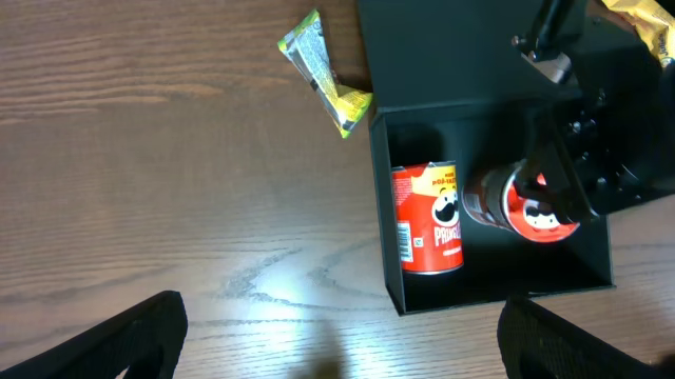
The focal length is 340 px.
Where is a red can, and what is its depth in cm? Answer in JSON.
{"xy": [425, 182], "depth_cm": 30.8}
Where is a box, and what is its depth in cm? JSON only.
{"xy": [460, 90], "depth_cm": 29.5}
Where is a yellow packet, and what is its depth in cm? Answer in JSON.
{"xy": [652, 21], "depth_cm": 35.0}
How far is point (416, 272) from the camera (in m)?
0.317
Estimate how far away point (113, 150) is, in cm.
37.1
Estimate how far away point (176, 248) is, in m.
0.377
